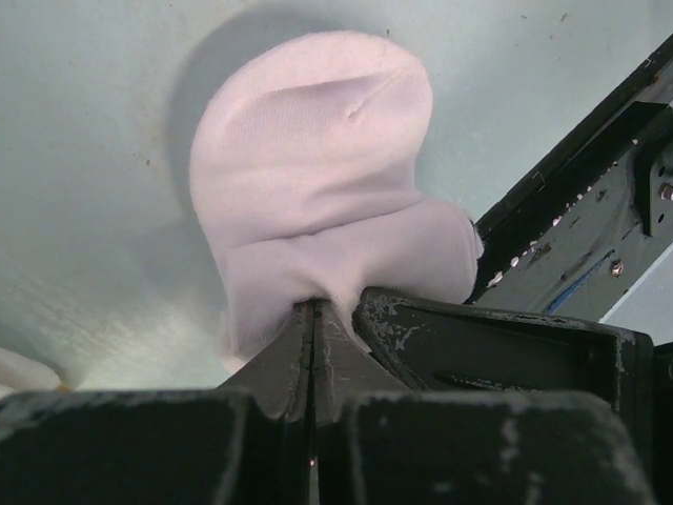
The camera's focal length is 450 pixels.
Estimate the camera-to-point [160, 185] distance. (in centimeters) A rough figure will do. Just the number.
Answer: 13
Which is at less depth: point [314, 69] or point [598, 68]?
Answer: point [314, 69]
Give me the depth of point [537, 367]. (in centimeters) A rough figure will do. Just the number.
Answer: 14
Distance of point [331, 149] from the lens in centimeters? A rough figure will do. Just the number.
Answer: 14
